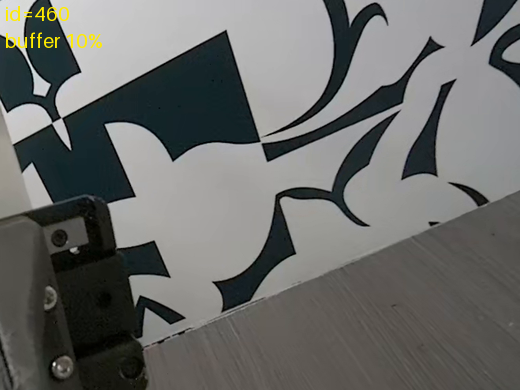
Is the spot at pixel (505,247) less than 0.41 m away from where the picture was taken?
No
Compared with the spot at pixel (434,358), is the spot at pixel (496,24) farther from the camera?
Yes
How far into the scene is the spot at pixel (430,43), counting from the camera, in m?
0.728
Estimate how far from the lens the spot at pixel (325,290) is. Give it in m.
0.689
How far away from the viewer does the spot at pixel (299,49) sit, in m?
0.678
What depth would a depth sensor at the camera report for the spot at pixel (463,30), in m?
0.734
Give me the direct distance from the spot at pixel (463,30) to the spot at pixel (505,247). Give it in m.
0.234
